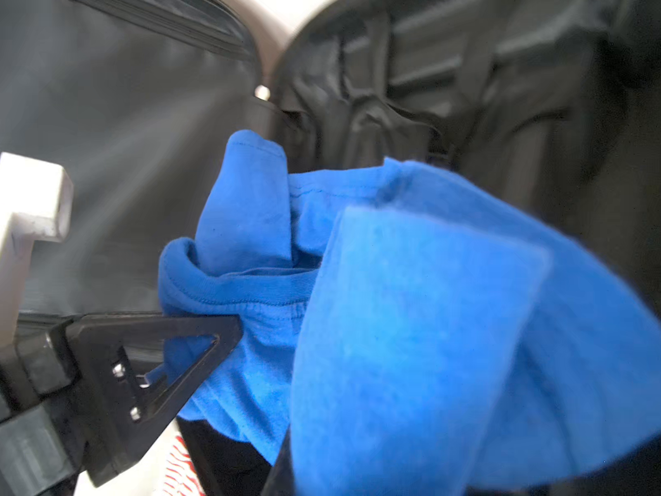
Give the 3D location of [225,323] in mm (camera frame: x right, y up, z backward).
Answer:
(-62, -42, -158)

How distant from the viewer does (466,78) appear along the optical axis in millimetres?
205

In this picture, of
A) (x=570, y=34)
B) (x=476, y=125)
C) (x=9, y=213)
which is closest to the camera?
(x=9, y=213)

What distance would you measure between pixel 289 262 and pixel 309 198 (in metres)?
0.04

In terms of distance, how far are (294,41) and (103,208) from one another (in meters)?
0.26

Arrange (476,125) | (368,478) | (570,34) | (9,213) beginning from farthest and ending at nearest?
1. (476,125)
2. (570,34)
3. (9,213)
4. (368,478)

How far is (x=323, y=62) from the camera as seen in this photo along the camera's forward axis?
0.29 metres

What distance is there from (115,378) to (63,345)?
29mm

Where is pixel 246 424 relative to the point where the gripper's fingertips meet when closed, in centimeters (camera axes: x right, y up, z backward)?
(-4.4, -4.4, -7.0)

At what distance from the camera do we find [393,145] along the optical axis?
0.831 feet

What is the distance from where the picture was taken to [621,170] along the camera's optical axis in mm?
175

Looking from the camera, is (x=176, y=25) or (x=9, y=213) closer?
(x=9, y=213)

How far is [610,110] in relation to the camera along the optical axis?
17.5cm

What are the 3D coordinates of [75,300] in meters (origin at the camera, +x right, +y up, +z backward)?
(-0.276, -0.053, -0.281)

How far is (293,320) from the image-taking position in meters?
0.16

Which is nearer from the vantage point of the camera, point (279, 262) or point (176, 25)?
point (279, 262)

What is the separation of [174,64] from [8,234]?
241mm

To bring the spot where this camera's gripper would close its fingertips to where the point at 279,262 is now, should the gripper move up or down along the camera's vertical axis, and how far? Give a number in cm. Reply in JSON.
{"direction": "up", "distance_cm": 4.8}

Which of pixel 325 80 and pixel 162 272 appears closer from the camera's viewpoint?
pixel 162 272

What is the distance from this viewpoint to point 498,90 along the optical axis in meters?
0.20

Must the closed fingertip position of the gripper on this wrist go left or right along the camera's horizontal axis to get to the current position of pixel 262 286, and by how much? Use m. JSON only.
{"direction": "left", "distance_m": 0.032}

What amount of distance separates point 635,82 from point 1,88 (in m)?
0.49

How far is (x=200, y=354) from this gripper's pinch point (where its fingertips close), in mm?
102

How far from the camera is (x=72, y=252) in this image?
0.28 meters

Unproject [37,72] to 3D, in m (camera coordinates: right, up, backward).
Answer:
(-0.280, 0.157, -0.260)

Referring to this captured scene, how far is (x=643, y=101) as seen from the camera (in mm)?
173

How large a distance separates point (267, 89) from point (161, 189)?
0.16 meters
